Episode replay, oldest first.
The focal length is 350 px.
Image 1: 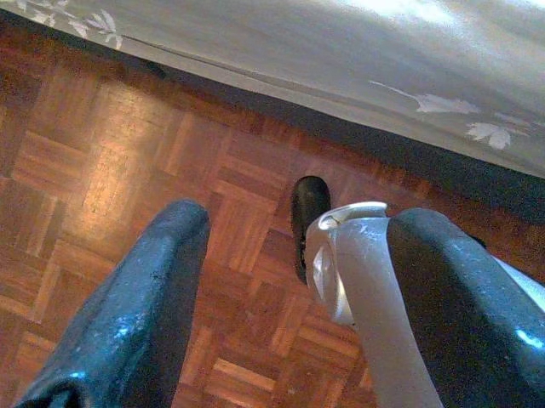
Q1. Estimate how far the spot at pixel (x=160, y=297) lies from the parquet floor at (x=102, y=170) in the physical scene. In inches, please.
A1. 27.5 inches

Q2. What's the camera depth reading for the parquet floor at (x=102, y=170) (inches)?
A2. 26.7 inches

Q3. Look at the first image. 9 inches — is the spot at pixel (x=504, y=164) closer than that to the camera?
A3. no

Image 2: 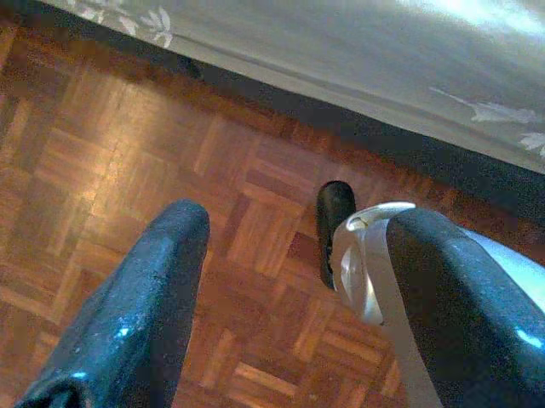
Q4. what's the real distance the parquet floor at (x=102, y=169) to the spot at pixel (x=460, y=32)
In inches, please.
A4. 24.9 inches

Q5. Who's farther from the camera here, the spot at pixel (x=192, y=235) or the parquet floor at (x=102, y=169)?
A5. the parquet floor at (x=102, y=169)

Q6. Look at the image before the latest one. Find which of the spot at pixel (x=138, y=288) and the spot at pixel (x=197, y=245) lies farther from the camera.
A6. the spot at pixel (x=197, y=245)

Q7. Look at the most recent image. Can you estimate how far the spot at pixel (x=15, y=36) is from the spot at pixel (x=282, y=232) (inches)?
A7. 25.0 inches

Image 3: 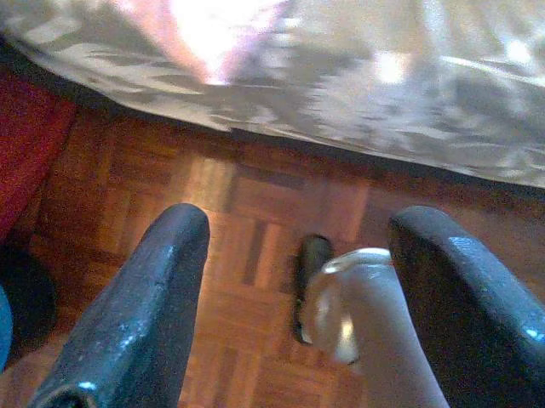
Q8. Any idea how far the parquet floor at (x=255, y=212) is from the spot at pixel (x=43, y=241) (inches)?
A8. 17.1 inches

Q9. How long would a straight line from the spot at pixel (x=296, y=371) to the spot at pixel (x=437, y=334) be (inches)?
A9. 26.3 inches

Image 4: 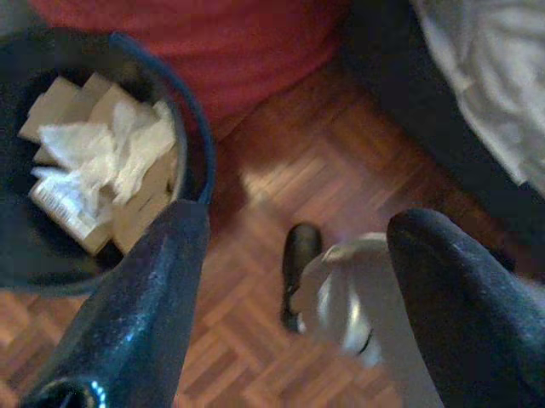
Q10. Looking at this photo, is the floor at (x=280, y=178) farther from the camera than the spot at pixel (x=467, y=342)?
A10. yes

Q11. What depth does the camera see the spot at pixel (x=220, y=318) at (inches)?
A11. 24.9 inches

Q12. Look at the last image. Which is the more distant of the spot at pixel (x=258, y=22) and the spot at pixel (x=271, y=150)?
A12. the spot at pixel (x=271, y=150)

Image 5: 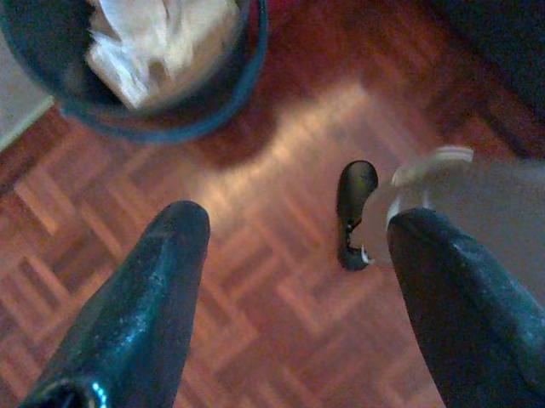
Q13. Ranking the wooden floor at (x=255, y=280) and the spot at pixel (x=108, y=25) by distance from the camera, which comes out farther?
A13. the wooden floor at (x=255, y=280)

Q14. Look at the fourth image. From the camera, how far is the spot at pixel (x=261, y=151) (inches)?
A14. 25.1 inches

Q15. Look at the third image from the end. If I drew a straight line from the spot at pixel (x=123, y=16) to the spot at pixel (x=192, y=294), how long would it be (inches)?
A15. 10.8 inches

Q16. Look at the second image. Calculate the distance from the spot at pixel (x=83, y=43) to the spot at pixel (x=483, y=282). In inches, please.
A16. 30.8 inches

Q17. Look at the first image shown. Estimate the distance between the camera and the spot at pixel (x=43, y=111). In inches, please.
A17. 26.4 inches

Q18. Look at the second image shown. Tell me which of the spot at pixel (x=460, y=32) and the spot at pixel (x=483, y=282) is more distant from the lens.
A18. the spot at pixel (x=460, y=32)

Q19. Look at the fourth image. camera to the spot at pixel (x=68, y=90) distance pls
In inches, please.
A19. 17.6 inches

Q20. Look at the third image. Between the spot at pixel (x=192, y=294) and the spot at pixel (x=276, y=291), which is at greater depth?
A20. the spot at pixel (x=276, y=291)

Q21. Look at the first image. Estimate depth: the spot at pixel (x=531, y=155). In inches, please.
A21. 13.2 inches

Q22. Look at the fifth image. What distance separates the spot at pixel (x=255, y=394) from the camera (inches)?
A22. 24.7 inches

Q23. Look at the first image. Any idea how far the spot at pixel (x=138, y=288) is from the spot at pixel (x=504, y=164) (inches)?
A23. 16.5 inches

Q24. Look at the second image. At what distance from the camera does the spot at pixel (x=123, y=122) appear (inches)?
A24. 26.0 inches

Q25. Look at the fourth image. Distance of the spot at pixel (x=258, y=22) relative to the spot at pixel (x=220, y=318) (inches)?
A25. 19.4 inches

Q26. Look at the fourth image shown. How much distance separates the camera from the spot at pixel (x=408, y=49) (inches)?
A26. 17.2 inches

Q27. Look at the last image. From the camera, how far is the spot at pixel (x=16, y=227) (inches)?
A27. 26.5 inches

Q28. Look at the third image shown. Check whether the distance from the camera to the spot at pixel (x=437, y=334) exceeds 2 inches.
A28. yes

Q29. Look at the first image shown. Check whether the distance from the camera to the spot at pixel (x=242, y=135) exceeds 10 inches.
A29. yes

